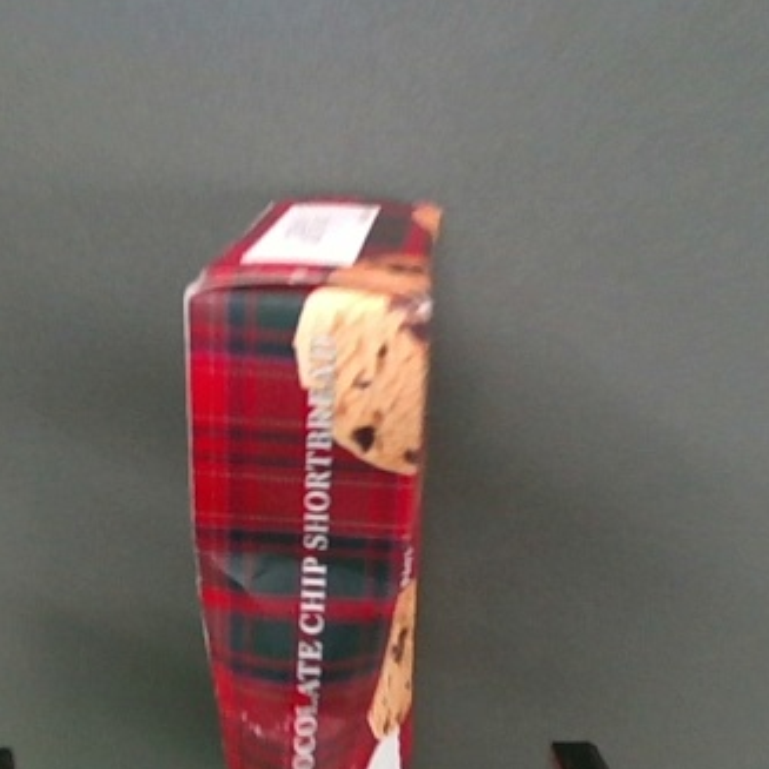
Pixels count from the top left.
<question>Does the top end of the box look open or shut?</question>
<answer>Shut</answer>
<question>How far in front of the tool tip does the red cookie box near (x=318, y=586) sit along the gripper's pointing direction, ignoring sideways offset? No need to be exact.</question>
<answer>About 8 millimetres.</answer>
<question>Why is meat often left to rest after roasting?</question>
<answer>So it keeps its juices</answer>
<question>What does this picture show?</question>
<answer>A red tartan box of chocolate chip shortbread is seen against a plain grey surface, with dark gripper tips at the bottom edge.</answer>
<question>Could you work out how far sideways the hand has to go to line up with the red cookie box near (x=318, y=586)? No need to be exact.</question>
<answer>Right: 8 millimetres.</answer>
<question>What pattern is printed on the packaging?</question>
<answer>Tartan plaid</answer>
